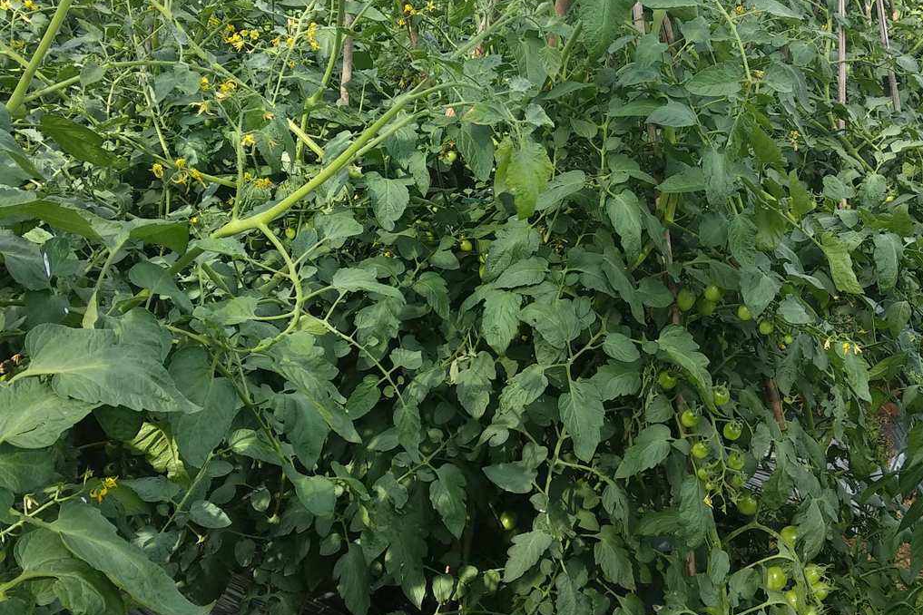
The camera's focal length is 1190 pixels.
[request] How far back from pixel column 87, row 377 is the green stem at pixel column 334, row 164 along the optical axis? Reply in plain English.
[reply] The green stem at pixel column 334, row 164 is farther by 33.6 cm.
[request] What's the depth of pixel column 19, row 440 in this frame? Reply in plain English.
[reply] The camera is 101.3 cm from pixel column 19, row 440.
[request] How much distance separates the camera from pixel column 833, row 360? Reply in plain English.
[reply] The depth is 162.7 cm.
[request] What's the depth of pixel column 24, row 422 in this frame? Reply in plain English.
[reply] Somewhere near 101.1 cm.
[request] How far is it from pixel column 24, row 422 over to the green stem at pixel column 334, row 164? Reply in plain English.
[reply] My estimate is 47.8 cm.
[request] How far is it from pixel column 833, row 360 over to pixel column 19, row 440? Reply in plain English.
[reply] Somewhere around 104.0 cm.
